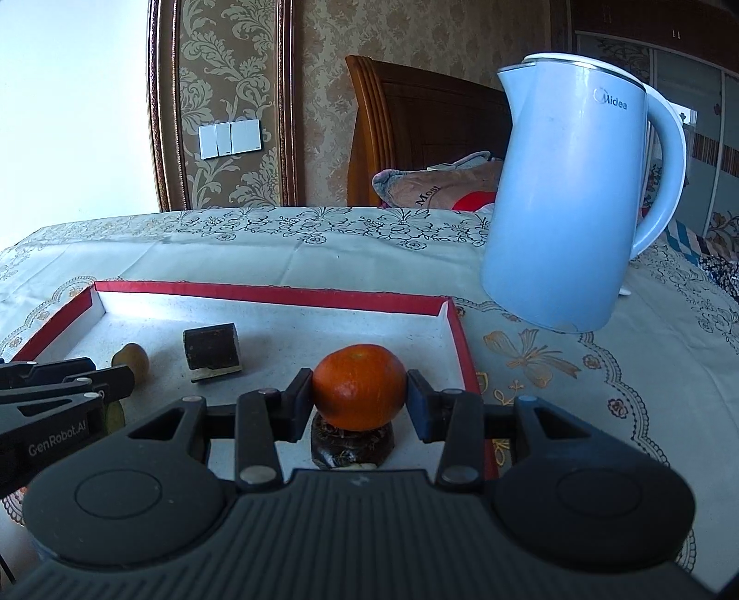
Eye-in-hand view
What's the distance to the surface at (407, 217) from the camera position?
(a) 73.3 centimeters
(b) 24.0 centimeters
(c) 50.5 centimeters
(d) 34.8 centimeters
(c)
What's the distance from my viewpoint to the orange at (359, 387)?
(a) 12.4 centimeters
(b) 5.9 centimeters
(a)
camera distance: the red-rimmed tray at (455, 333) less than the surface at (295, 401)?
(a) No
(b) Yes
(a)
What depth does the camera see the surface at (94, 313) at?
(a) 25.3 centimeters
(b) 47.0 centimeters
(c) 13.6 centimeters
(a)
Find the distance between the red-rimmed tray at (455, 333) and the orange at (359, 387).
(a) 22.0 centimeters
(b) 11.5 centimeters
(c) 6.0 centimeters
(b)
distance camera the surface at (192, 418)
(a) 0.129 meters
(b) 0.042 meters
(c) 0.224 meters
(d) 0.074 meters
(d)
